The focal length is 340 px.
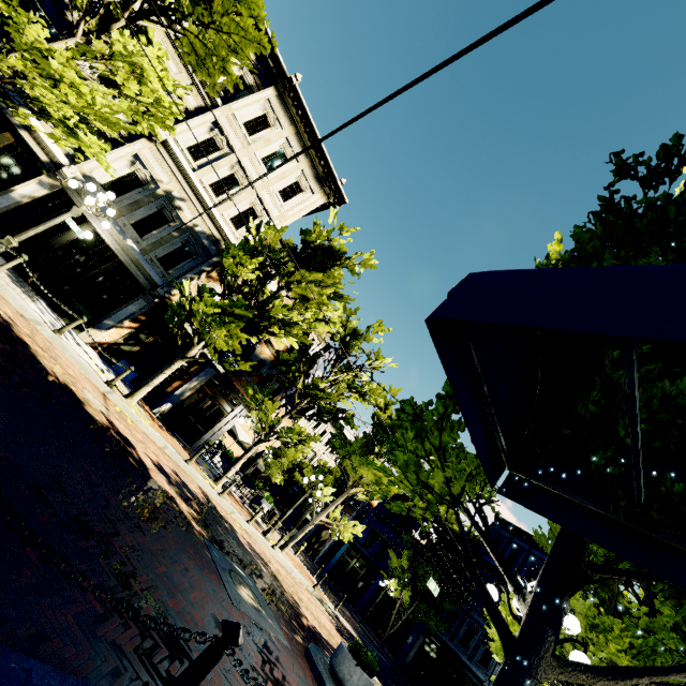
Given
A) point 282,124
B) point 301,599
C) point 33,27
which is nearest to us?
point 33,27

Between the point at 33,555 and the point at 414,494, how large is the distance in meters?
4.00

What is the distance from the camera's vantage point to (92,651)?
2.67m

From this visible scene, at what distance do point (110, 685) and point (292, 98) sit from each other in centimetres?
2035

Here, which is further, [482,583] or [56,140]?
[56,140]

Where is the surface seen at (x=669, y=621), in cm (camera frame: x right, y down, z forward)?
(543, 463, 571)

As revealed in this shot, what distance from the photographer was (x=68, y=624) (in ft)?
8.72

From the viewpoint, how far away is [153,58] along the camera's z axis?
888 cm

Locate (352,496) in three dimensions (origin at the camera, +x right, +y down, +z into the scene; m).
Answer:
(1.02, 17.21, 38.38)

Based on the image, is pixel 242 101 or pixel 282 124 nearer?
pixel 242 101

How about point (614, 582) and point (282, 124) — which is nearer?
point (614, 582)

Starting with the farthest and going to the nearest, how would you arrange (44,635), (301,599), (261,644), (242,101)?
(242,101) > (301,599) > (261,644) > (44,635)

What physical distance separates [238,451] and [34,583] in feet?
127

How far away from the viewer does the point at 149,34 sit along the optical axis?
1232cm

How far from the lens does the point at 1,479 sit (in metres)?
3.28

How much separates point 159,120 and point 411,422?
12122 millimetres

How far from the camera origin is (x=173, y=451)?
11.8 m

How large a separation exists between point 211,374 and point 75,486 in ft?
42.4

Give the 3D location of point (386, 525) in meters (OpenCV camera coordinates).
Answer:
(4.35, 18.32, 34.38)

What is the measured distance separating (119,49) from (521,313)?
40.8 feet

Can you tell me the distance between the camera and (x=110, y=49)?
9.12 metres

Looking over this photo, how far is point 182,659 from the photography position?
358cm

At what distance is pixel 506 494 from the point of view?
3.05 metres
